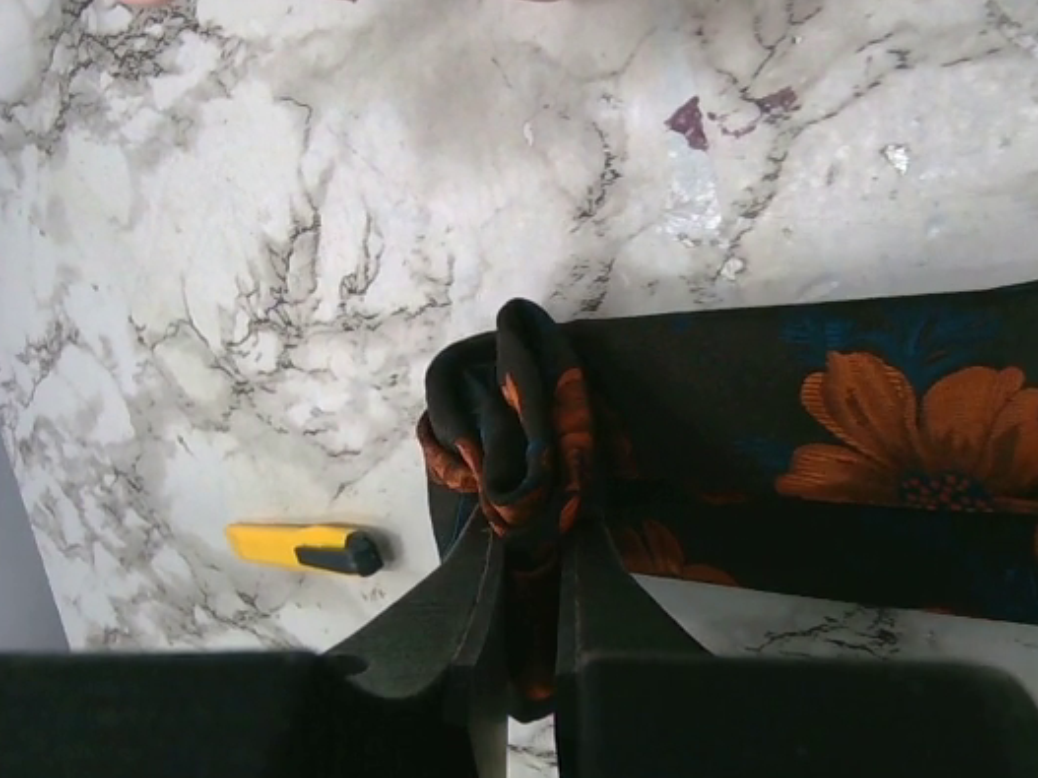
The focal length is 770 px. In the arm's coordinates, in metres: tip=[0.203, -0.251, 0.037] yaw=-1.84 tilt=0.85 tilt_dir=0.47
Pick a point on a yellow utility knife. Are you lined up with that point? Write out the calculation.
Yellow utility knife: pixel (343, 550)
Where the gripper would land if lowered straight down: (619, 484)
Offset right in the picture ≈ -0.091 m
Offset up in the picture ≈ -0.039 m
Picture right, in the arm's axes = (cos(yaw), sin(yaw)) = (cos(-1.84), sin(-1.84)) = (-0.266, -0.964)
Picture up, in the arm's axes = (-sin(yaw), cos(yaw)) = (0.964, -0.266)
Move = offset right * picture right + offset up * picture up = -0.091 * (-0.266, -0.964) + (-0.039) * (0.964, -0.266) = (-0.013, 0.098) m
Goal = tip + move = (0.203, -0.251) + (-0.013, 0.098) = (0.190, -0.153) m
Distance to move = sqrt((-0.013)^2 + 0.098^2) = 0.099 m
Lined up (within 0.02 m)? 0.099 >= 0.02, so no
